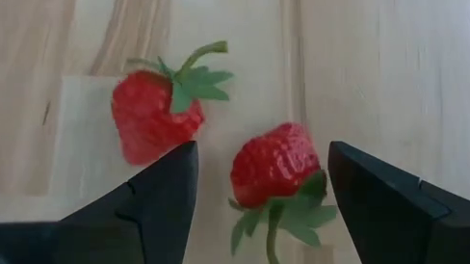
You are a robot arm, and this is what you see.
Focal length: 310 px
* **tool tip to the red strawberry at [276, 159]:** 0.4 cm
